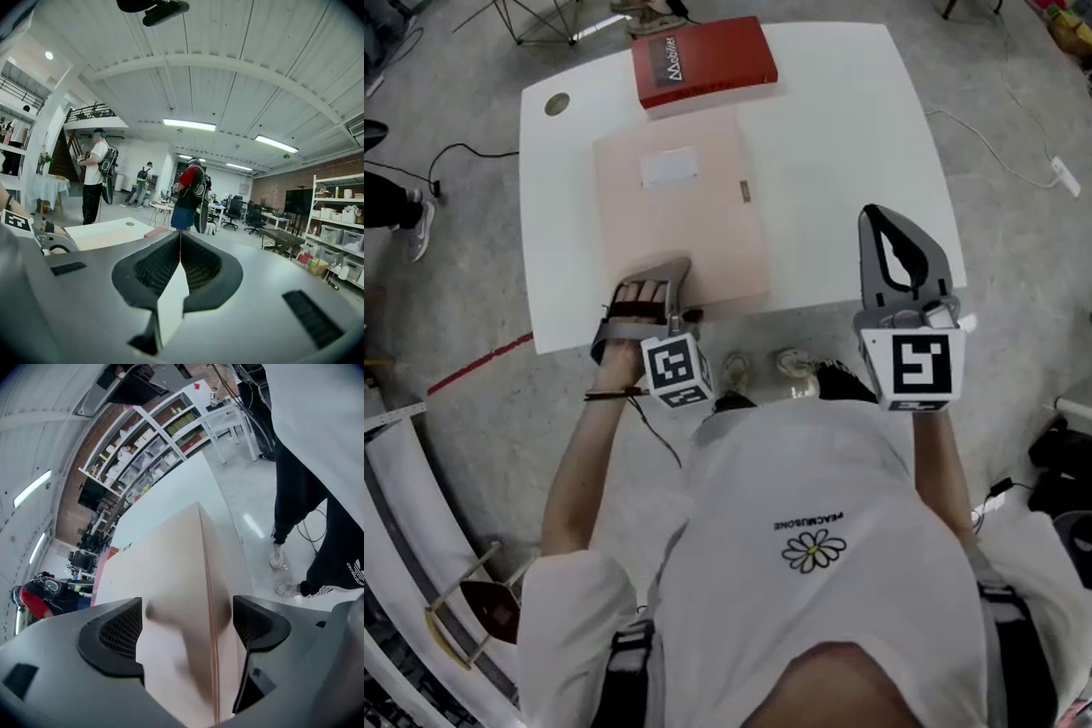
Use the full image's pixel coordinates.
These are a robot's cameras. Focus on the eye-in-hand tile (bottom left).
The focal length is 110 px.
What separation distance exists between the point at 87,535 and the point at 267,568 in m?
5.741

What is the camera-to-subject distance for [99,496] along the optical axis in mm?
2979

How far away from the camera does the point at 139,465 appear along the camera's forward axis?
7.260ft

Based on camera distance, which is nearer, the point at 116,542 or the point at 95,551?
the point at 116,542

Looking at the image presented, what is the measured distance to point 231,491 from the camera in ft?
3.748

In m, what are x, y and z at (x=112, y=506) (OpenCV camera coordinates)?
(-2.529, -1.439, 3.382)

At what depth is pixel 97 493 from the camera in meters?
2.870

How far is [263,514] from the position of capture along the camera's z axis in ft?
2.692

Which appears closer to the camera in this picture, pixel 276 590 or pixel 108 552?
pixel 108 552

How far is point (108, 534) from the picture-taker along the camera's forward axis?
4276mm

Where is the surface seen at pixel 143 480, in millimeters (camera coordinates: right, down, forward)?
(-1079, -1808, 2614)

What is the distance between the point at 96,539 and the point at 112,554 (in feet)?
16.309

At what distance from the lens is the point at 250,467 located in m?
1.063

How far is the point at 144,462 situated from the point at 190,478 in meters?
2.810

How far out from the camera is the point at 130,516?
20.33 inches

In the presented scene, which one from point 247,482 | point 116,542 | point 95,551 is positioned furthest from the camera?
point 95,551

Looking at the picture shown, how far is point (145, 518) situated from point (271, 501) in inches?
43.95

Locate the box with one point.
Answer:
[168,578]
